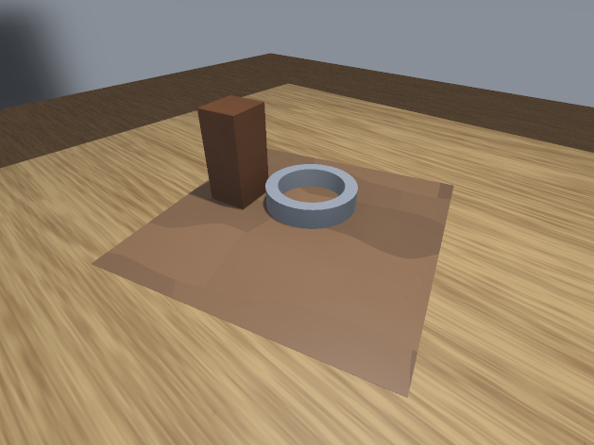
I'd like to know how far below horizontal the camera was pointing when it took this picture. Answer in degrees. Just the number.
36

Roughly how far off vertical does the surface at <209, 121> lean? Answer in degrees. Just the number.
0

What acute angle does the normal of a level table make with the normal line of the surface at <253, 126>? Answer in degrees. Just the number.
90

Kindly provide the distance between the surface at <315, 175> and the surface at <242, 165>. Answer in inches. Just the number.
4.0

